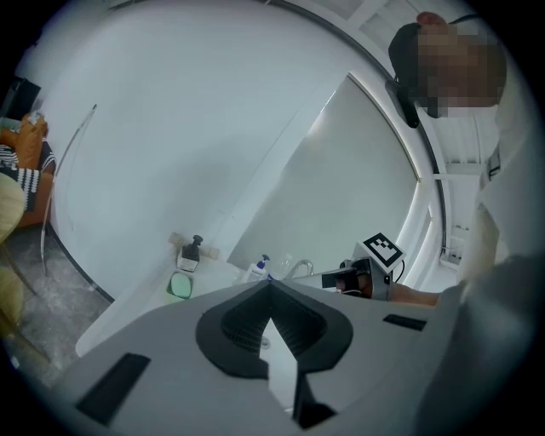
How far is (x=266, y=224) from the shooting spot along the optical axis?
0.755 meters

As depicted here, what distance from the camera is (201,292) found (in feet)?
1.223

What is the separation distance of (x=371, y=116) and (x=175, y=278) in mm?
1698

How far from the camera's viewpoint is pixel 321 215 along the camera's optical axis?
81.9 centimetres

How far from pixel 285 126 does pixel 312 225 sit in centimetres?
58.9

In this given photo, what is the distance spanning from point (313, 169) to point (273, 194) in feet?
1.007

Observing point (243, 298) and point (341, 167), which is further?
point (341, 167)

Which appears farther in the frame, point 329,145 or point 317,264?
point 317,264

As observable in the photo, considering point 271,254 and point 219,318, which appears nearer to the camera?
point 219,318

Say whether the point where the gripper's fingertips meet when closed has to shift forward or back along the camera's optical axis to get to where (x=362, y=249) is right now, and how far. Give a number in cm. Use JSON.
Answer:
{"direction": "forward", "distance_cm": 5.2}

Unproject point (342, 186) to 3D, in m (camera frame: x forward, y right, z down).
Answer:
(0.824, 0.499, -0.220)

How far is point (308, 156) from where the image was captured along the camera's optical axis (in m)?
0.740

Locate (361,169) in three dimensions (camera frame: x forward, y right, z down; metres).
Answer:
(0.842, 0.694, -0.380)

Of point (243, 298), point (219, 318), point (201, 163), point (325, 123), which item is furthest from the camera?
point (325, 123)

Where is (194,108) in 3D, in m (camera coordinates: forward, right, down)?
(0.413, -0.339, -0.484)

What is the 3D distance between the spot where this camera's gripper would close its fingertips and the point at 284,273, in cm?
47.2

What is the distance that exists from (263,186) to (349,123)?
888mm

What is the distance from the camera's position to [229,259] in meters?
0.563

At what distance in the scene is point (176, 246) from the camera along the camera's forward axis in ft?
1.450

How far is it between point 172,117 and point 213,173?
0.342 m

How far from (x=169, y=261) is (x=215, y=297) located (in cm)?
46.3

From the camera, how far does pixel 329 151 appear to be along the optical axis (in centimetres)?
76.3

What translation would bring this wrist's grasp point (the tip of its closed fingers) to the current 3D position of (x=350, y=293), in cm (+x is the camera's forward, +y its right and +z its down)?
(2.6, 9.3, 4.3)

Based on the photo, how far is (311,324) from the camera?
6.0 cm

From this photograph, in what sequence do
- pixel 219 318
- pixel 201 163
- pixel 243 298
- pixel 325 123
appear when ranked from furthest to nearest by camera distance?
pixel 325 123, pixel 201 163, pixel 243 298, pixel 219 318

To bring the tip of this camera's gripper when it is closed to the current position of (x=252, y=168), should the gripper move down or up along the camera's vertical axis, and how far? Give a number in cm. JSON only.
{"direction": "up", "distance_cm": 26.0}

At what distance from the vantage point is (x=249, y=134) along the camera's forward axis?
1.593ft
